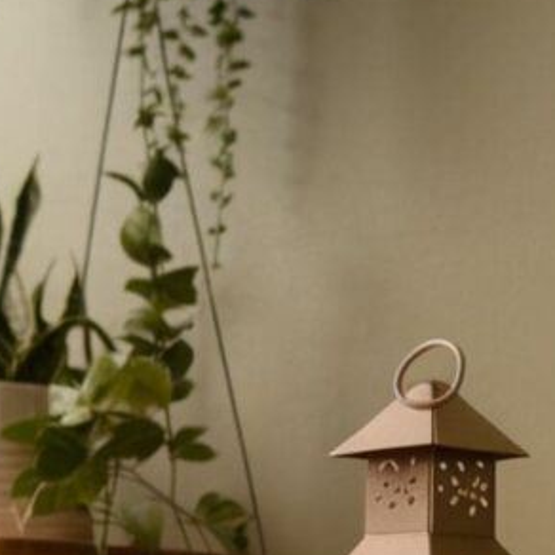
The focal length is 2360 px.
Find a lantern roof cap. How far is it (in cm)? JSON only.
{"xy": [430, 417], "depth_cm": 116.6}
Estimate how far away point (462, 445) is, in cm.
116.8
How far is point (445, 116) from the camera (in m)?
1.526
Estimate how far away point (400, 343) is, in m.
1.546
